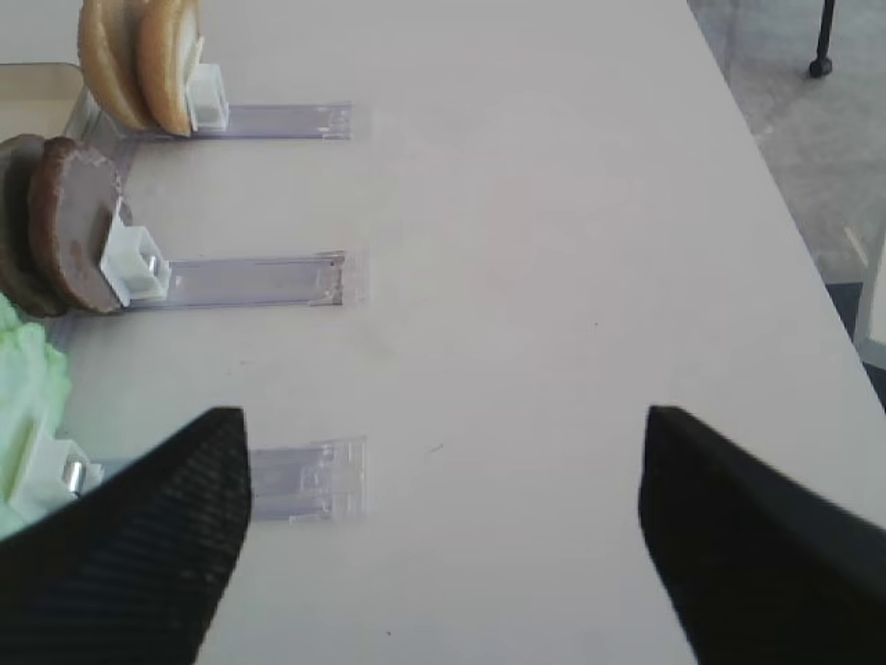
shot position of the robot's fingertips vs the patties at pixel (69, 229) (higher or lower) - lower
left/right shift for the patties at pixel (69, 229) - 0.155 m to the left
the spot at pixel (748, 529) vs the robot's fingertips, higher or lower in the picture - lower
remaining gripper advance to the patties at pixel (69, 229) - 0.172 m
